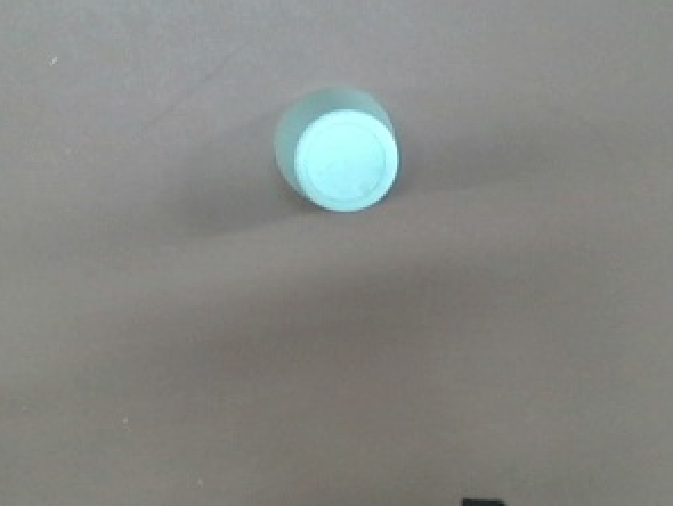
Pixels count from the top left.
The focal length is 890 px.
> What depth would a depth sensor at the camera report for the spot at pixel (14, 292)? (in centimeters)
56.7 cm
> What depth would a depth sensor at the camera report for the spot at pixel (468, 222)? (in centimeters)
58.1 cm
> What depth would a depth sensor at the camera report for the spot at pixel (580, 445)? (in centimeters)
62.2 cm
> What depth would a depth sensor at the camera report for the spot at pixel (414, 263)? (in centimeters)
58.4 cm
> What depth would a depth sensor at the camera report for the spot at pixel (309, 217)? (in centimeters)
57.2 cm
> What depth would a depth sensor at the camera report for the spot at pixel (14, 90)? (in centimeters)
53.8 cm
> Find the distance between the spot at pixel (446, 338) and the camera. (in centimeters)
59.7 cm
